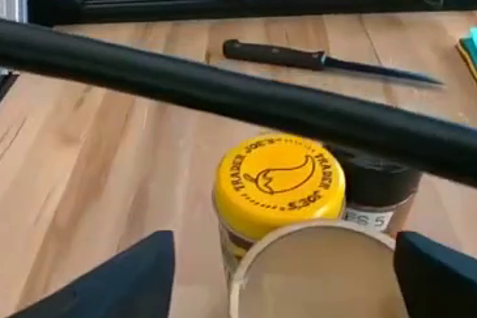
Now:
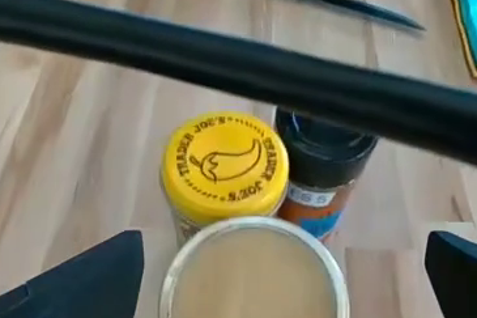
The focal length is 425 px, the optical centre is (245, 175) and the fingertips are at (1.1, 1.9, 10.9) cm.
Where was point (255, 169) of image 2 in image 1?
[311, 180]
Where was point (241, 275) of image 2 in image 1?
[312, 276]
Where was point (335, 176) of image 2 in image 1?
[391, 191]
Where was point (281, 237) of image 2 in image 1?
[346, 234]
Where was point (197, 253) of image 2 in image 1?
[263, 256]
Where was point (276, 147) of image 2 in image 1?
[329, 160]
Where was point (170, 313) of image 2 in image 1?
[240, 317]
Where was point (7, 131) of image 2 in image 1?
[49, 201]
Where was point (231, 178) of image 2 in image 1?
[288, 190]
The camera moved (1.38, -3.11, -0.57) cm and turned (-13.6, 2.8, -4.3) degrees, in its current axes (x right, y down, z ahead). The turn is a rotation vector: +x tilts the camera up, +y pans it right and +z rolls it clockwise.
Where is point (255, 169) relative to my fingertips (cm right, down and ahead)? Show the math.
Same point in image 1: (311, 180)
Lens distortion: small
With the camera's turn undone = (311, 180) rotated by (13.6, -2.8, 4.3) degrees = (294, 82)
Disparity in y = 82 - 169 = -87 px
Pixels from centre = 82 - 175 = -93 px
Depth = (focal length * move down - pixels from centre * move ahead) / disparity = (425 * (-3.11) - (-93) * (-0.57)) / (-87) = (-1321.75 - 53.01) / (-87) = -1374.76 / (-87) = 15.8 cm
Right of the camera = (x - centre x) * depth / focal length = (255 - 245) * 15.8 / 425 = 0.4 cm
Down from the camera = (y - centre y) * depth / focal length = (169 - 175) * 15.8 / 425 = -0.2 cm
From the fingertips = (right, down, depth) - fingertips = (0.4, -0.2, 15.8) - (1.1, 1.9, 10.9) = (-0.7, -2.1, 4.9) cm
Between the fingers? no
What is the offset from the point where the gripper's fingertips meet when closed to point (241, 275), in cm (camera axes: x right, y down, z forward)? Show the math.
Same point in image 1: (312, 276)
Lens distortion: small
With the camera's turn undone = (312, 276) rotated by (13.6, -2.8, 4.3) degrees = (285, 177)
Disparity in y = 177 - 275 = -98 px
Pixels from centre = 177 - 175 = 2 px
Depth = (focal length * move down - pixels from centre * move ahead) / disparity = (425 * (-3.11) - 2 * (-0.57)) / (-98) = (-1321.75 - (-1.14)) / (-98) = -1320.61 / (-98) = 13.5 cm
Right of the camera = (x - centre x) * depth / focal length = (241 - 245) * 13.5 / 425 = -0.1 cm
Down from the camera = (y - centre y) * depth / focal length = (275 - 175) * 13.5 / 425 = 3.2 cm
From the fingertips = (right, down, depth) - fingertips = (-0.1, 3.2, 13.5) - (1.1, 1.9, 10.9) = (-1.2, 1.3, 2.6) cm
Between the fingers? no
